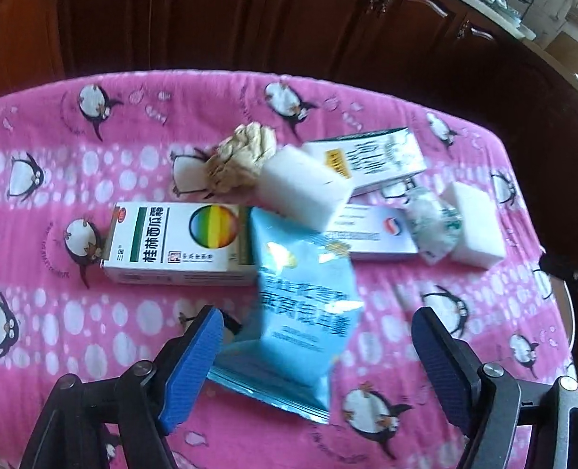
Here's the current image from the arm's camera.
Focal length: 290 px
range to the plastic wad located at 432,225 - 23.2 cm.
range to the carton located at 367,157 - 23.8 cm.
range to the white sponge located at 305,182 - 18.5 cm.
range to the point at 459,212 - 25.3 cm.
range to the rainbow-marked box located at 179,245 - 17.9 cm.
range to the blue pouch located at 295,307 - 15.4 cm.
